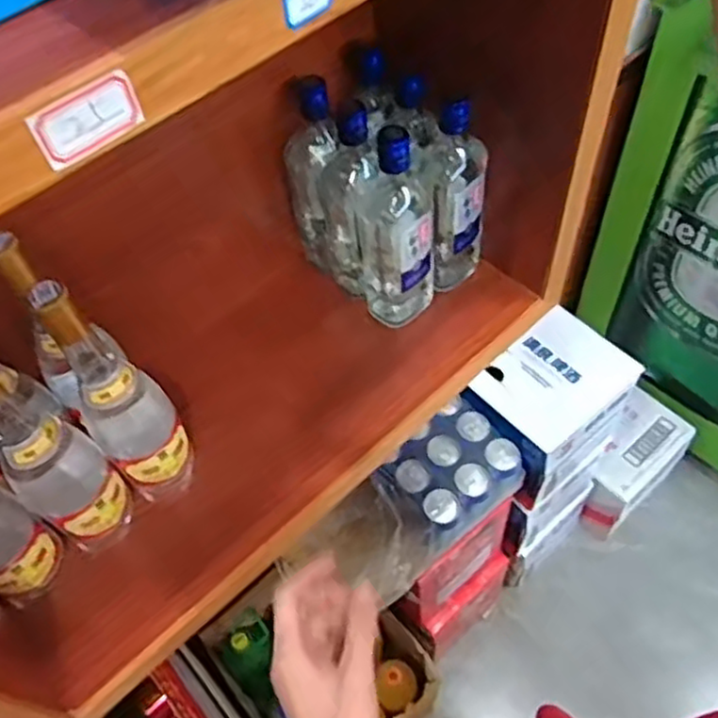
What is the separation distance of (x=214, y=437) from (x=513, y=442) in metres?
0.522

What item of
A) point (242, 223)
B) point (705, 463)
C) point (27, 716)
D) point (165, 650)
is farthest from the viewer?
point (705, 463)

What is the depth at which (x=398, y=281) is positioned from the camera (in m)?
0.715

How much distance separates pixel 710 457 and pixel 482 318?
108.9cm

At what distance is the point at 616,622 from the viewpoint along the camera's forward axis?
5.151 ft

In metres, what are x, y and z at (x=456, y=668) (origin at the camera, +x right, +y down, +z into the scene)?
(0.211, 0.668, 1.506)

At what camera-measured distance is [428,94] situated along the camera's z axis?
682 millimetres

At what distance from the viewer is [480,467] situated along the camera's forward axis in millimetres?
1102

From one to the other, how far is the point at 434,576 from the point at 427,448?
22.7 cm

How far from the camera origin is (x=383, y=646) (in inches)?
56.85

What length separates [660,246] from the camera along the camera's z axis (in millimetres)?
1359

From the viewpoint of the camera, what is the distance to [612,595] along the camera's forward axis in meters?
1.584

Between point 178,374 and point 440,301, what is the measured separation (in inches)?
12.12

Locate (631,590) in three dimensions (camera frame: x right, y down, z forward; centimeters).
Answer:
(61.8, 52.4, 157.9)

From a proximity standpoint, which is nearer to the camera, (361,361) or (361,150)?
(361,150)

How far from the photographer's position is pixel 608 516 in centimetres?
153.8

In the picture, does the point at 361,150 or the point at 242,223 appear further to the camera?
the point at 242,223

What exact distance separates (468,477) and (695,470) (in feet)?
2.783

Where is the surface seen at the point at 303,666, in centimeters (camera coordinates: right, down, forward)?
(-3.6, 19.8, 44.9)

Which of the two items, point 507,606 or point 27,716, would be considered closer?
point 27,716

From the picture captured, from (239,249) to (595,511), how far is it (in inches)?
44.40

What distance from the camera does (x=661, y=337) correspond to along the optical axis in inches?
59.26

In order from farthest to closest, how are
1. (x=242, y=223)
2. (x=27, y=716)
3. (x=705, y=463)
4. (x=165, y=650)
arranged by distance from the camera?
(x=705, y=463) > (x=242, y=223) > (x=165, y=650) > (x=27, y=716)
